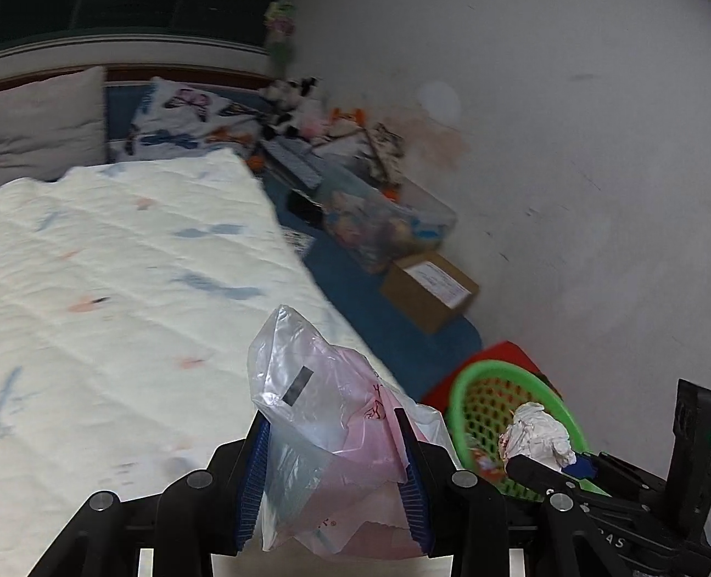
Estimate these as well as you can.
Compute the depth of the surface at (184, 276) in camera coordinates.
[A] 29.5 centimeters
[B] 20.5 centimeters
A
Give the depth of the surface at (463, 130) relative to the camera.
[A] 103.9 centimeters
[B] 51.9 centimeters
A
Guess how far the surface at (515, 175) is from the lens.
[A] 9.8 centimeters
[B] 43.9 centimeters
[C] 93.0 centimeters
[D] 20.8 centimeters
C
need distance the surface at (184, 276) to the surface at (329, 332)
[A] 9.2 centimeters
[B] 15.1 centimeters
B
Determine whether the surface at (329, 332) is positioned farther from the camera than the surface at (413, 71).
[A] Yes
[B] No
B
